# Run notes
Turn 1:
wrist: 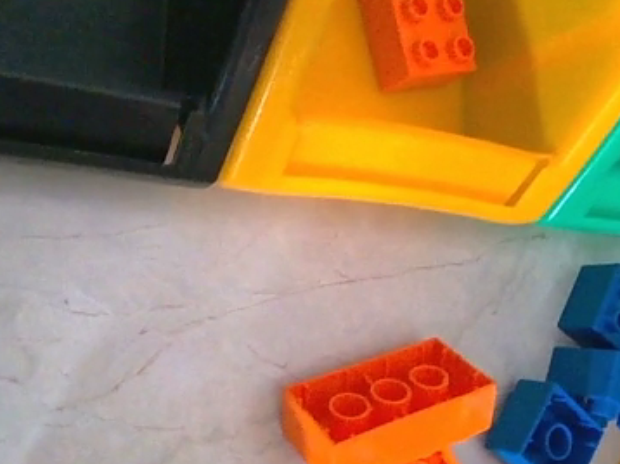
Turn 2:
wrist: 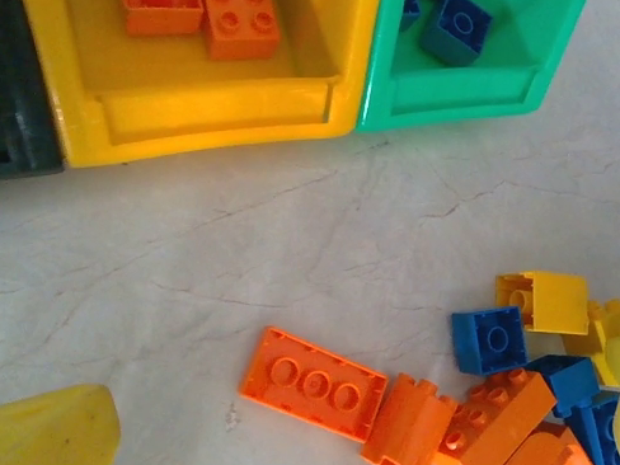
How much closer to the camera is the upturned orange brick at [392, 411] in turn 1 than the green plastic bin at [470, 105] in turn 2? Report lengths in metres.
0.046 m
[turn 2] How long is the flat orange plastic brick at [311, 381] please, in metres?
0.064 m
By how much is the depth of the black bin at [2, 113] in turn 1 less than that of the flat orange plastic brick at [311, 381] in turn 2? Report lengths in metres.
0.059 m
